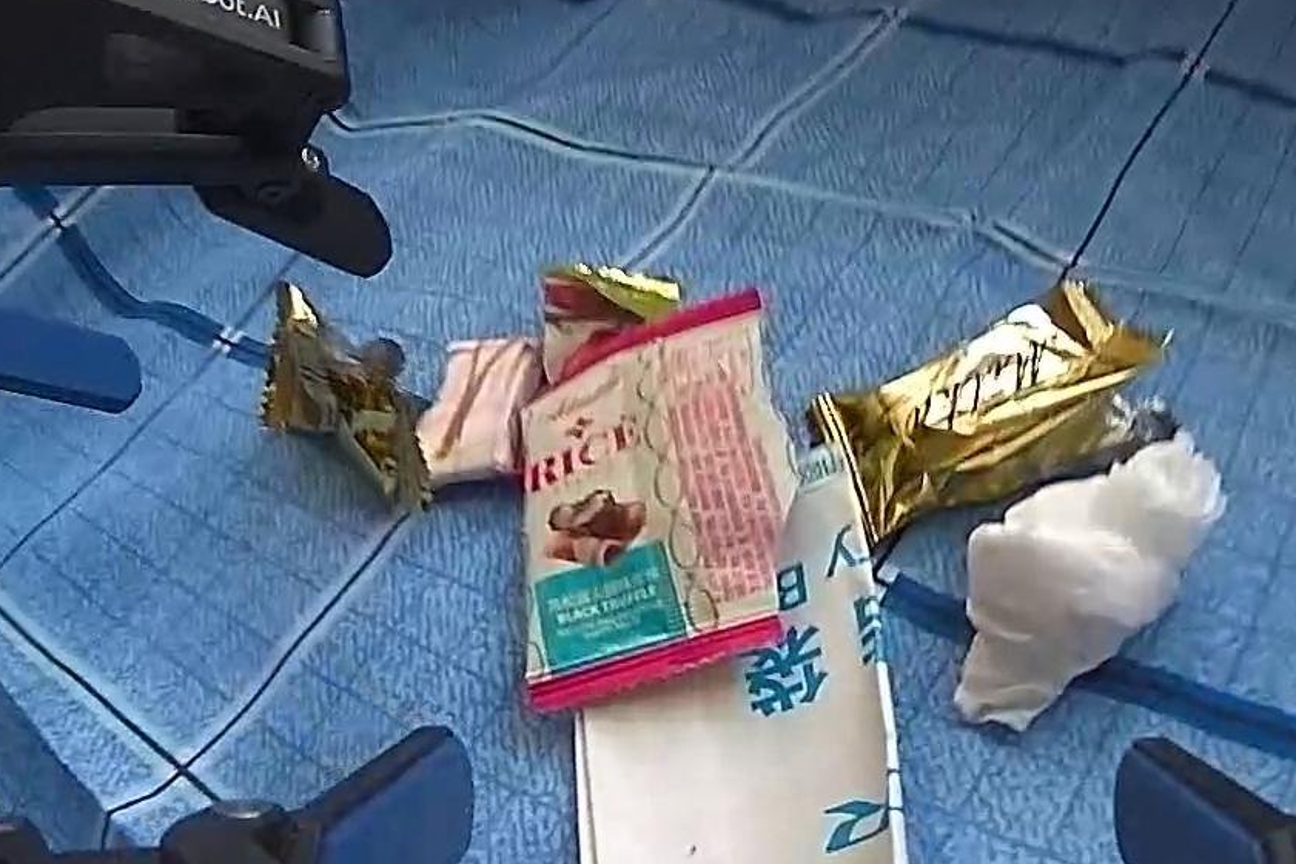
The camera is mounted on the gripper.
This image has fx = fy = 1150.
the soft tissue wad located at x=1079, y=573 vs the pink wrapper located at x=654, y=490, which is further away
pink wrapper

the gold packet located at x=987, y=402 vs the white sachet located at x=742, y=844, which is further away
gold packet

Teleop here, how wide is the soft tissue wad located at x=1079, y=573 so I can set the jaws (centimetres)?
3.1

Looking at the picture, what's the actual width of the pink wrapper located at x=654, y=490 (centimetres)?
5.6

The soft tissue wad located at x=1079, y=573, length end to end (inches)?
2.2

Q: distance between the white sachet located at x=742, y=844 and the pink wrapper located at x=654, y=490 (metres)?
0.072

